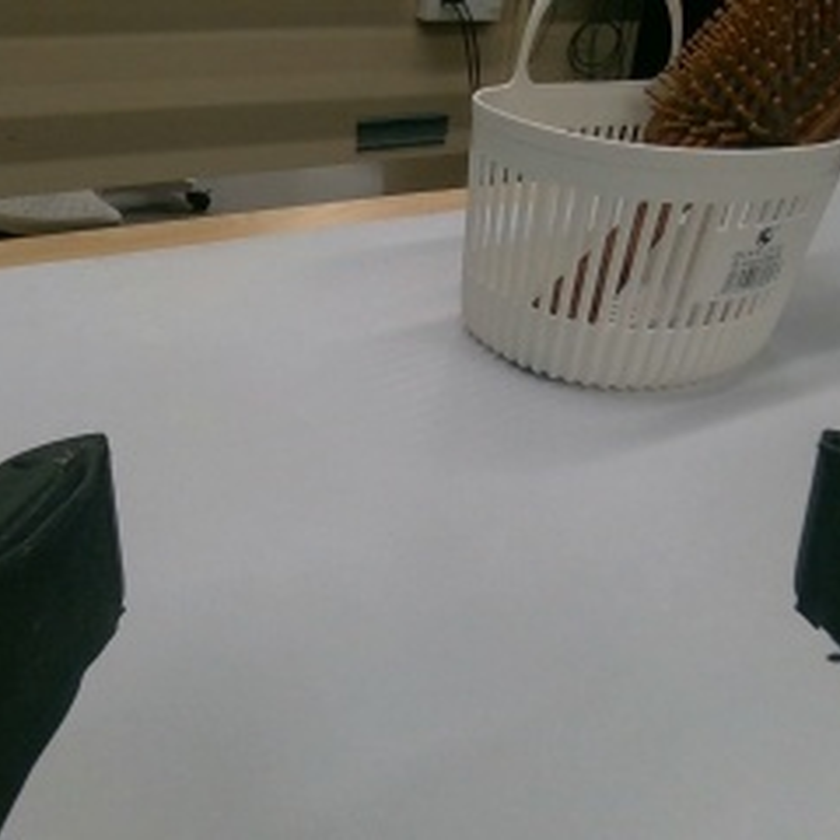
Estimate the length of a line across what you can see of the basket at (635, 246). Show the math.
Physical size ~ 13.8 cm
Opposite edges: (471, 158), (789, 288)
Apparent size = sqrt((789 - 471)**2 + (288 - 158)**2) = 344 px
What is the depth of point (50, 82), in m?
1.250
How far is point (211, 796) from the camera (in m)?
0.168
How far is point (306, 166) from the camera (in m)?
1.531
